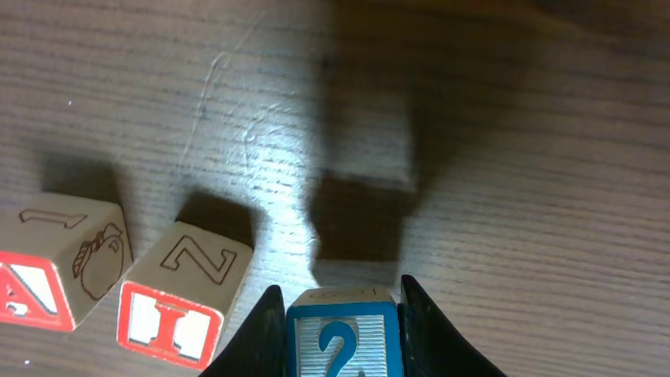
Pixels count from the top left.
Question: is the spot at (30,221) closer than 80 millimetres to the camera
Return a boolean.
Answer: False

Question: is the spot at (533,78) closer than 200 millimetres to the camera
Return a boolean.
Answer: True

Question: is the spot at (647,257) closer than 60 millimetres to the camera
Return a boolean.
Answer: False

Question: is the spot at (345,113) closer than 200 millimetres to the camera
Return a boolean.
Answer: True

Question: is the spot at (77,28) closer than 48 millimetres to the camera
Return a boolean.
Answer: False

Question: is the spot at (299,74) closer than 50 millimetres to the camera
Return a boolean.
Answer: False

Question: In this picture, how far from the camera is the spot at (201,325), in millimeters? Roughly is fine.
Answer: 97

Question: Length of the straight line joining the spot at (533,78) and the spot at (77,28), in millimeters? Roughly is fine.
Answer: 122

